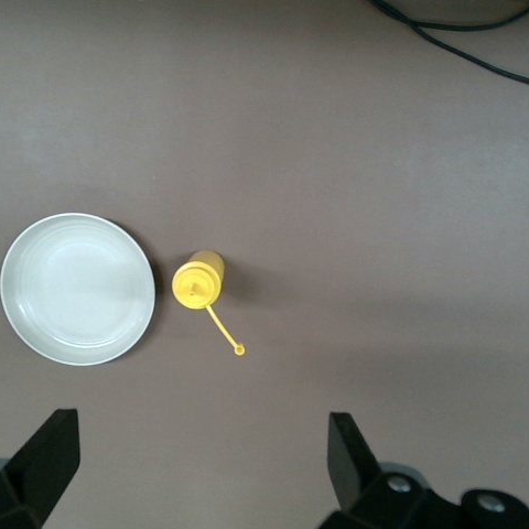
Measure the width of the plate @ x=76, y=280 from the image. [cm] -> I'd say 19.7 cm.
